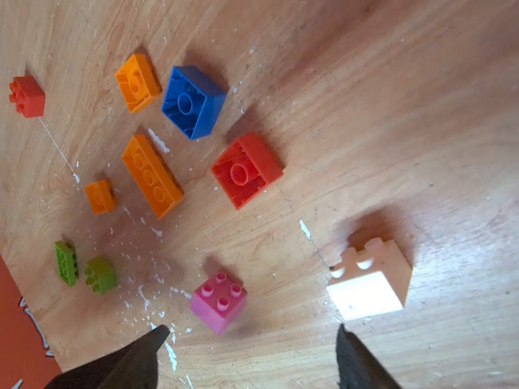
> Which half of the photo would you search to find the small red brick at pixel (x=25, y=96), left or right?
left
> If the small red brick at pixel (x=25, y=96) and the pink brick at pixel (x=220, y=302) were packed into a tray keeping their left-to-right order from the photo, which end would the small red brick at pixel (x=25, y=96) go in, left or right?
left
> Trimming the picture strip by strip from its bottom, does the pink brick at pixel (x=220, y=302) survive longer than the small red brick at pixel (x=25, y=96)?
no
> If a level laser beam moves downward across the image from its top, which of the pink brick at pixel (x=220, y=302) or the small red brick at pixel (x=25, y=96) does it cross first?
the small red brick
